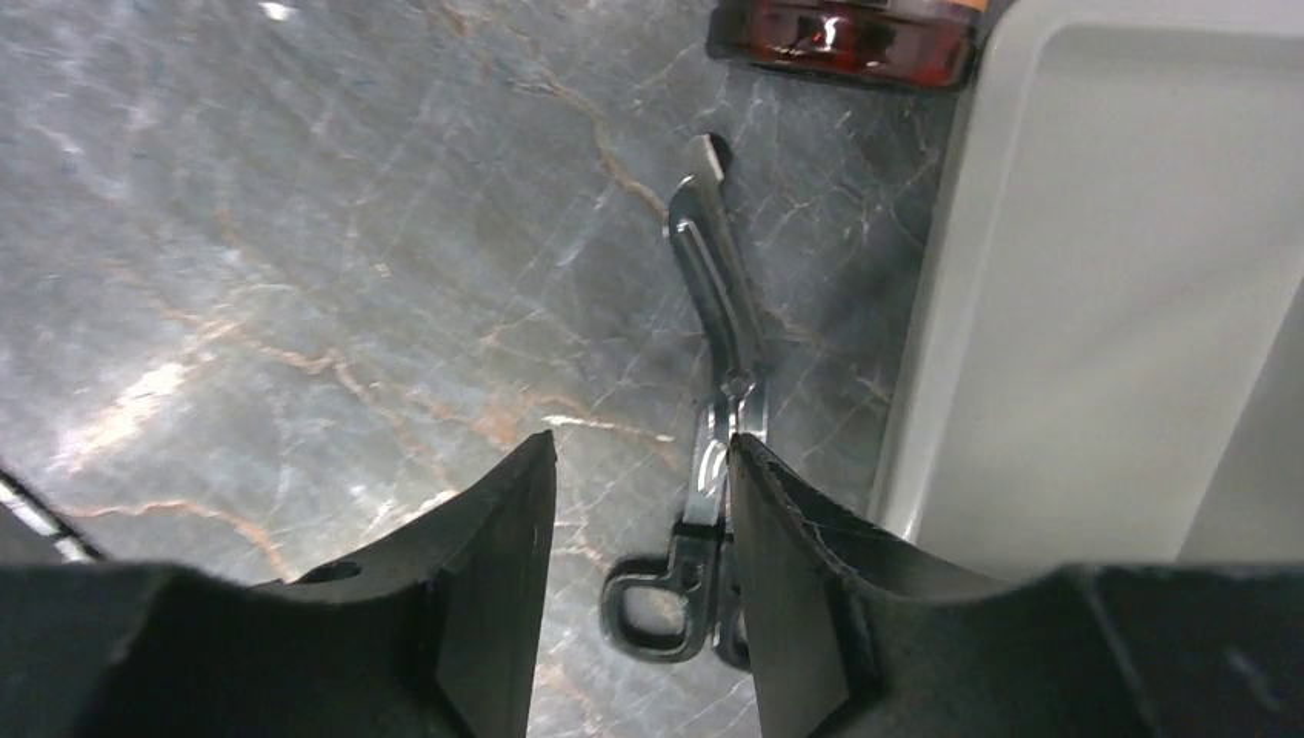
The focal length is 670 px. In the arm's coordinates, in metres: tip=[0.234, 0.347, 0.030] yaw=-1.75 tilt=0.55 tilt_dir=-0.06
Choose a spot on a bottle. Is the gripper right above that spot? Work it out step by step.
Bottle: pixel (861, 42)
Where the gripper would land: (648, 411)
Gap right in the picture ~ 0.035 m
Gap up in the picture ~ 0.078 m
Picture right, in the arm's axes = (cos(yaw), sin(yaw)) = (cos(-1.75), sin(-1.75)) = (-0.178, -0.984)
Picture up, in the arm's axes = (-sin(yaw), cos(yaw)) = (0.984, -0.178)
Move = gap right * picture right + gap up * picture up = 0.035 * (-0.178, -0.984) + 0.078 * (0.984, -0.178) = (0.071, -0.048) m
Target = tip + move = (0.234, 0.347) + (0.071, -0.048) = (0.305, 0.299) m
Length of the move = sqrt(0.071**2 + (-0.048)**2) = 0.086 m
Lined up (within 0.02 m)? 0.086 >= 0.02, so no
